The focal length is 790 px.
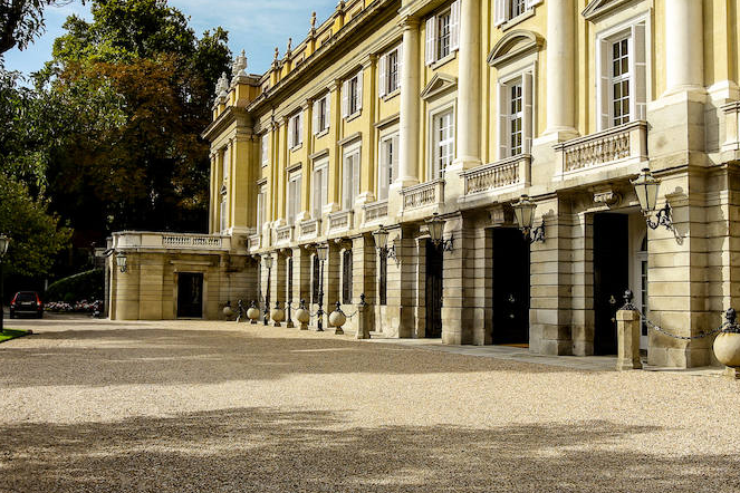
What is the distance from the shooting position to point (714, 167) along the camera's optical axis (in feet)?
46.2

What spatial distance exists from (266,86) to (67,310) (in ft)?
76.1

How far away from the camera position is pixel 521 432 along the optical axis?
309 inches

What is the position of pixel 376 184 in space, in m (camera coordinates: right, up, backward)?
(0.35, 2.38, -30.67)

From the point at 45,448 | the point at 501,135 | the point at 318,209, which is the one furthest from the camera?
the point at 318,209

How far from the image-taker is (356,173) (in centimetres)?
3319

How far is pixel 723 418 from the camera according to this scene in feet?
27.5

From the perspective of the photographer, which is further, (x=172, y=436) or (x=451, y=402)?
(x=451, y=402)

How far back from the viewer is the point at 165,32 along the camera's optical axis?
57.0 meters

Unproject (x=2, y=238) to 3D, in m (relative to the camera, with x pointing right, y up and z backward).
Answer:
(-13.04, 0.28, -30.11)

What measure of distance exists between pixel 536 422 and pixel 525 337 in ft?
46.6

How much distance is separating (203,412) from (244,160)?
38.4 m

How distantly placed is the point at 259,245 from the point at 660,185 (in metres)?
31.2

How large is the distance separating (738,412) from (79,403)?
8.16 meters

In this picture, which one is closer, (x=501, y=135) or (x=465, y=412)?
(x=465, y=412)

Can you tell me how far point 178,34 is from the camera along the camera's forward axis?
57.7 metres

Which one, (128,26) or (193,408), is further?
(128,26)

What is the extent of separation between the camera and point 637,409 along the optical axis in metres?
9.21

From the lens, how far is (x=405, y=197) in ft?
86.1

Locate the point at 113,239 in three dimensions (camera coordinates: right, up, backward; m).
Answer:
(-14.87, 0.40, -48.50)

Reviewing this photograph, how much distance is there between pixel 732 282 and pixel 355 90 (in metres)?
22.6

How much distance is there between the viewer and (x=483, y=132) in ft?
74.5

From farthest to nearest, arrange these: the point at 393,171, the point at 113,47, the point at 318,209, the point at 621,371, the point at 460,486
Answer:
1. the point at 113,47
2. the point at 318,209
3. the point at 393,171
4. the point at 621,371
5. the point at 460,486
